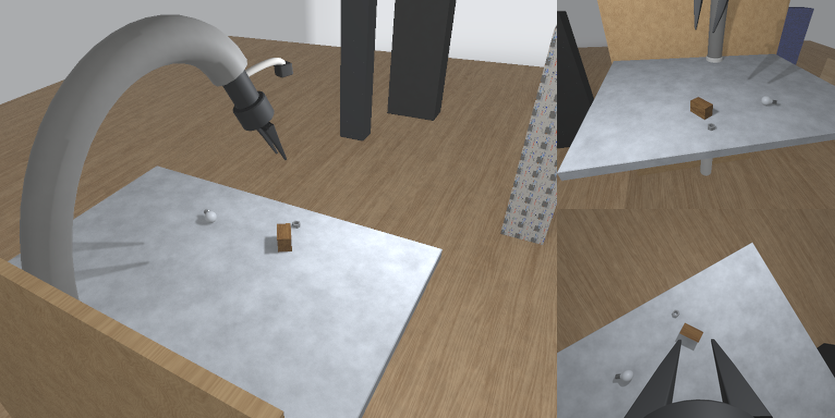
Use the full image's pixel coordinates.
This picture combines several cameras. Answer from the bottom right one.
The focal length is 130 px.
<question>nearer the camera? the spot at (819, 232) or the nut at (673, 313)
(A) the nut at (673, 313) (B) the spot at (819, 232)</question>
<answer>A</answer>
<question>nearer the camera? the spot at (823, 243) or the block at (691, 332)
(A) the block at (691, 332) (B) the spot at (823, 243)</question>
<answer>A</answer>
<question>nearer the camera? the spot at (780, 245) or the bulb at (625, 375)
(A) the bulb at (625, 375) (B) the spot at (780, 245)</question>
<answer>A</answer>
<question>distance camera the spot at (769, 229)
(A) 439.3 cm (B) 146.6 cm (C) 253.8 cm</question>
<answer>B</answer>
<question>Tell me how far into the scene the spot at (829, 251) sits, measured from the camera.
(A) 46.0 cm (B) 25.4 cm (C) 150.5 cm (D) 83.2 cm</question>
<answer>C</answer>
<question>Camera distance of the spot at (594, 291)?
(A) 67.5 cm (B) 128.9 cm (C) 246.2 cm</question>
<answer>B</answer>
